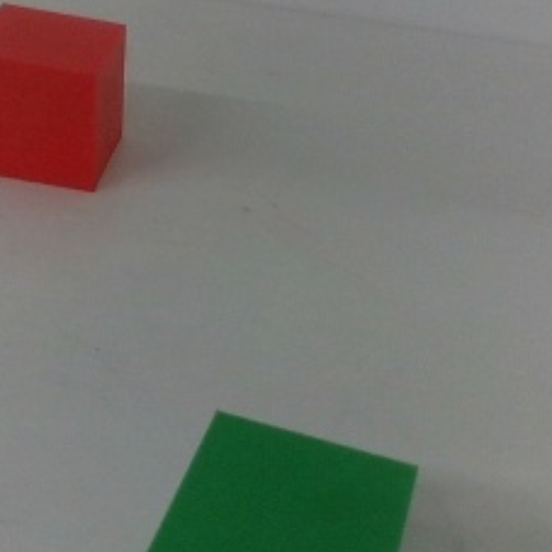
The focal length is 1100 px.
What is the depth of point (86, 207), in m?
0.433
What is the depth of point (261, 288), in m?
0.405
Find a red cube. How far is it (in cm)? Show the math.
Pixel: (40, 57)
Edge pixels: (26, 177), (53, 14)
Span in pixels = √((53 - 26)² + (177 - 14)²) = 165 px
Physical span ≈ 6.7 cm
Depth = focal length × physical span / span in pixels = 1100 × 6.7 / 165 = 44.7 cm
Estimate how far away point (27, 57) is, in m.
0.416
